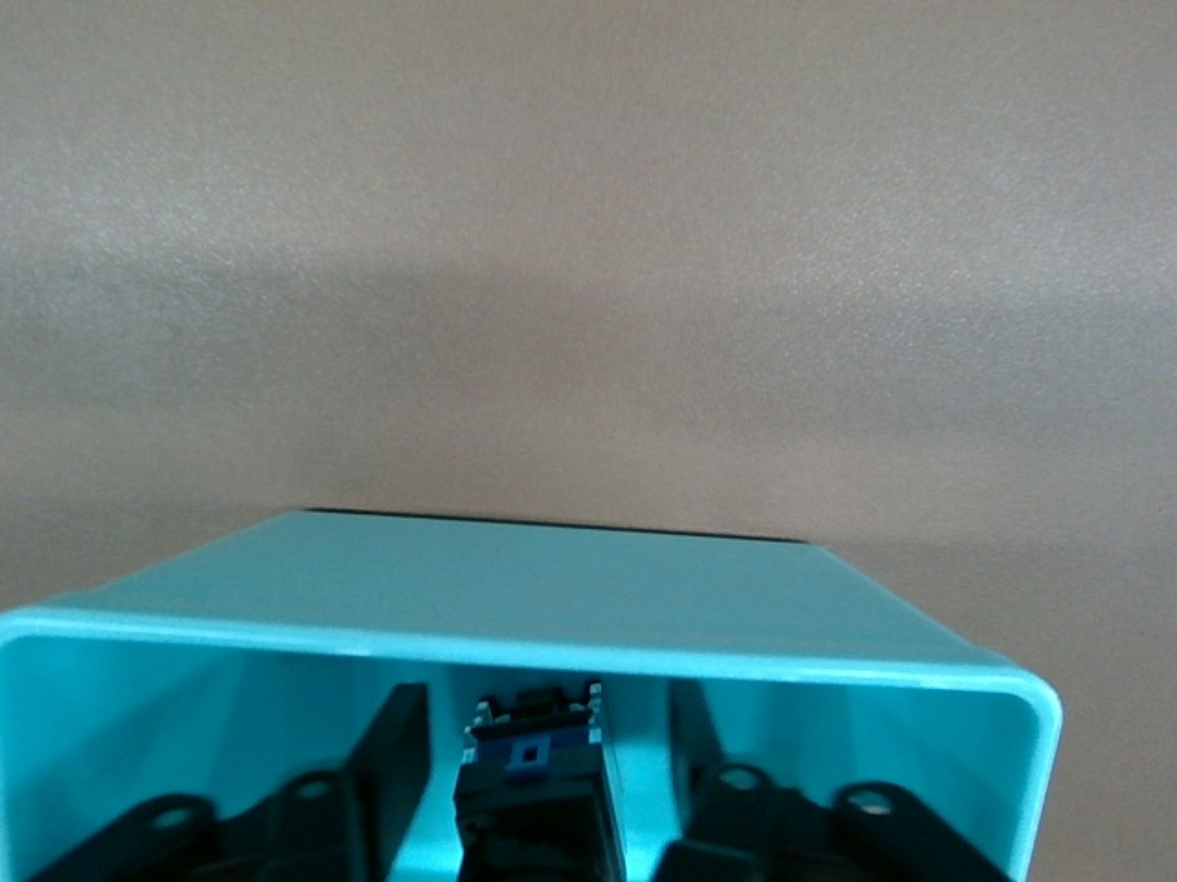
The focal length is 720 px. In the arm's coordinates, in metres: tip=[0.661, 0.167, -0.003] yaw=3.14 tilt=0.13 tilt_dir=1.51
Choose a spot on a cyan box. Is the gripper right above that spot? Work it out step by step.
Cyan box: at (550, 599)
Where the gripper would land: (549, 718)
Offset right in the image: about 0.005 m
Offset up in the image: about 0.049 m
Image right, in the arm's axes = (cos(yaw), sin(yaw)) = (cos(3.14), sin(3.14)) = (-1.000, 0.002)
Image up, in the arm's axes = (-sin(yaw), cos(yaw)) = (-0.002, -1.000)
Move = offset right * image right + offset up * image up = 0.005 * (-1.000, 0.002) + 0.049 * (-0.002, -1.000) = (-0.005, -0.049) m
Goal = tip + move = (0.661, 0.167) + (-0.005, -0.049) = (0.656, 0.118) m
Length of the move = sqrt((-0.005)^2 + (-0.049)^2) = 0.049 m
Lined up (within 0.02 m)? 0.049 >= 0.02, so no
